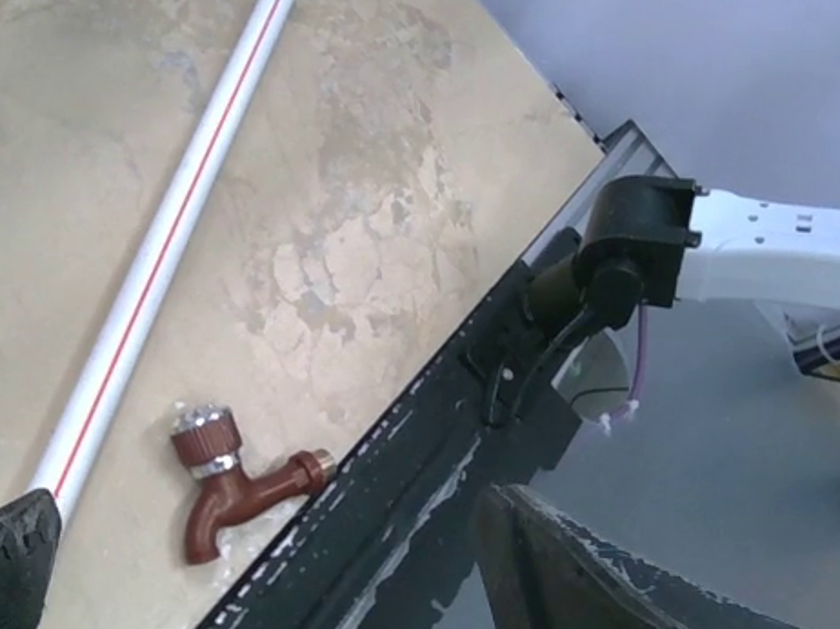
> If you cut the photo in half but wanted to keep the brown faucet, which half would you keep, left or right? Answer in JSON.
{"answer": "left"}
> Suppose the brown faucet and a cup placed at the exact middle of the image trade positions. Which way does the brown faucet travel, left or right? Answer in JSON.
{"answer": "right"}
